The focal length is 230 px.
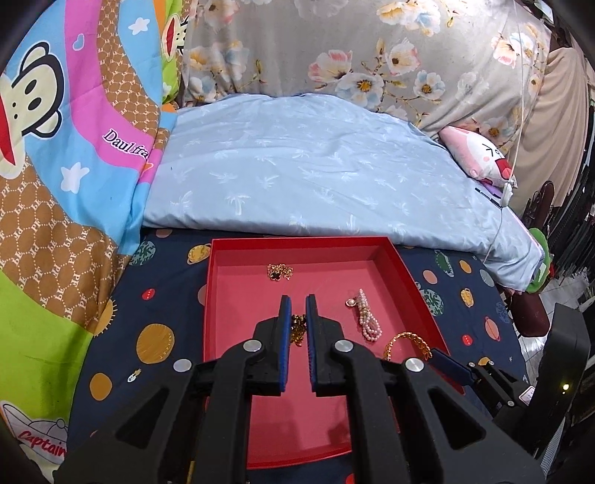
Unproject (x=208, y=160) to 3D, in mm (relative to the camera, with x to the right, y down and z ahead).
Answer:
(-176, -160, 408)

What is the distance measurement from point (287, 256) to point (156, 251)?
19.6cm

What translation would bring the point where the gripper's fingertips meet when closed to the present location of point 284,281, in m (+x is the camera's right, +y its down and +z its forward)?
(-0.017, 0.015, 0.159)

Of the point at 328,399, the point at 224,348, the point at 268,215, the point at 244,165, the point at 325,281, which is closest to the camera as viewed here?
the point at 328,399

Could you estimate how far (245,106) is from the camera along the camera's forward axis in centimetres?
73.8

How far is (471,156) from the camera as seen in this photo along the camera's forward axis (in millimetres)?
728

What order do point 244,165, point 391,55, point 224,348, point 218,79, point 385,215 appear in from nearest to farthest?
1. point 224,348
2. point 385,215
3. point 244,165
4. point 391,55
5. point 218,79

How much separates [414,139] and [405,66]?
0.353 m

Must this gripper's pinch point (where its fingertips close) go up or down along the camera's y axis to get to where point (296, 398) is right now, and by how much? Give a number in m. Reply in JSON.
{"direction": "down", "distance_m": 0.118}

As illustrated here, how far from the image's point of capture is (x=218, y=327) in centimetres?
22.8

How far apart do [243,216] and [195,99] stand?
2.812 ft

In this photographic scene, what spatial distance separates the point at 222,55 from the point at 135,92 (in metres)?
0.557

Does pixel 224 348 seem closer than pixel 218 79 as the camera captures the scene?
Yes

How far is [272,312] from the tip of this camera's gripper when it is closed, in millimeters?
138

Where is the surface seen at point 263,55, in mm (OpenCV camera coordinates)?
(-141, -772, 708)

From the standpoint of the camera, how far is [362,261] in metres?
0.334

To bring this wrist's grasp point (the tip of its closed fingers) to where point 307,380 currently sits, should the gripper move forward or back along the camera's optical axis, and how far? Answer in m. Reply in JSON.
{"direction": "forward", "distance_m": 0.072}

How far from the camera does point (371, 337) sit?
0.242m

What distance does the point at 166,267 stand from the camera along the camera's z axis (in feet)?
0.903

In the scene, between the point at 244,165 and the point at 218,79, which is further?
the point at 218,79

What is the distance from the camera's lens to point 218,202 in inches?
12.89

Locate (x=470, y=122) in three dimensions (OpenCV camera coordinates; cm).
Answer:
(87.8, -60.7, 79.3)

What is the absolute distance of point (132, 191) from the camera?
0.281m

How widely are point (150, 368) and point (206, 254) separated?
0.173 meters

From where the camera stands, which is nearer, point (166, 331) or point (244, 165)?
point (166, 331)

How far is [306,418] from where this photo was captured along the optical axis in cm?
17.2

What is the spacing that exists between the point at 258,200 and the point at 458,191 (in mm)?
611
